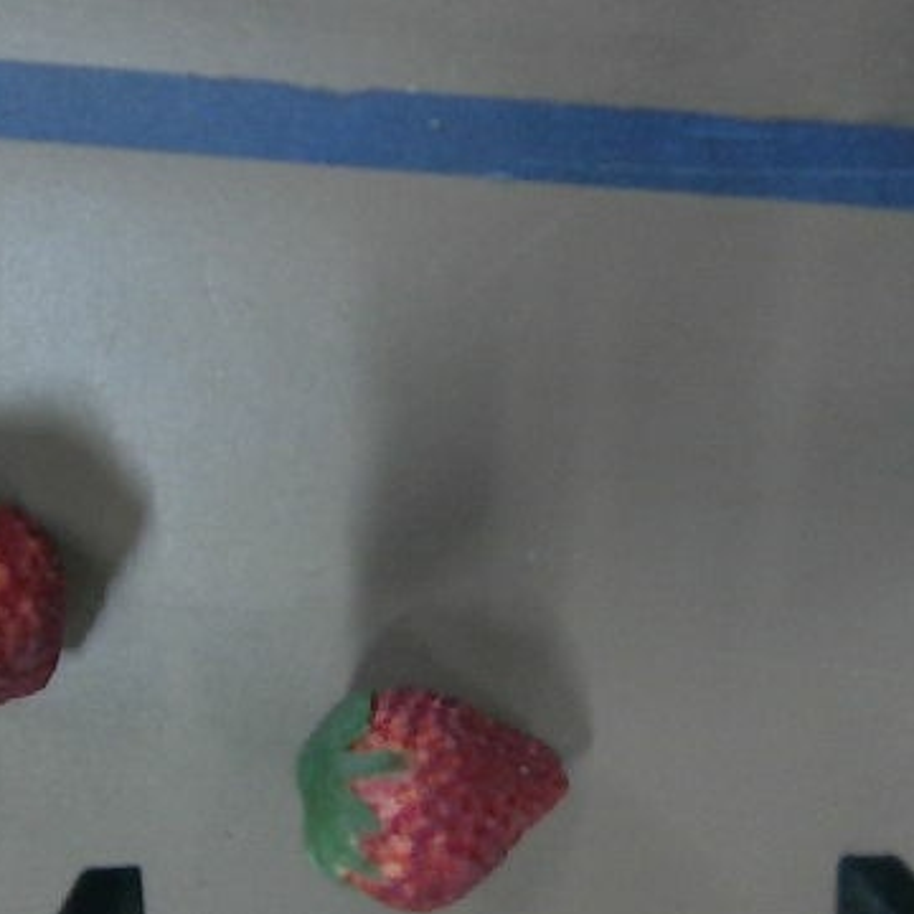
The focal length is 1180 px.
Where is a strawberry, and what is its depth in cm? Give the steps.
Pixel: (422, 788)
Edges: (309, 742), (509, 846)
Size in the image = sqrt((509 - 309)^2 + (846 - 742)^2) = 225 px
True size ≈ 3.2 cm
Distance = focal length * true size / size in the image = 1180 * 3.2 / 225 = 16.8 cm
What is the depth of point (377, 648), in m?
0.178
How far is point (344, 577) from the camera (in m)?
0.174
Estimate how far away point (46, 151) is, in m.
0.153
